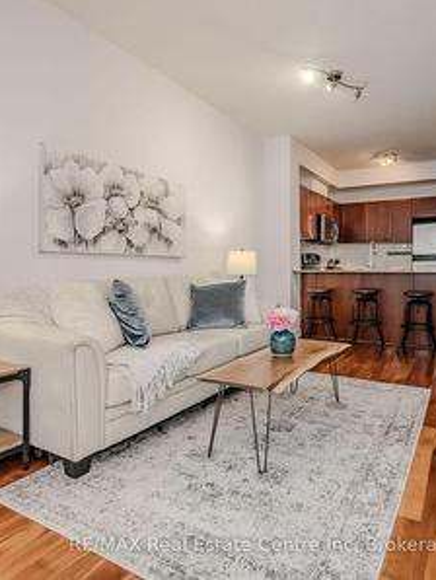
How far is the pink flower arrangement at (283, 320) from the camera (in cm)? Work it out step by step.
Opposite edges: (265, 319), (298, 319)
Real size ≈ 21.9 cm
Apparent size = 298 − 265 = 33 px
Focal length ≈ 400 px
Distance = focal length × real size / apparent size = 400 × 21.9 / 33 = 265.5 cm
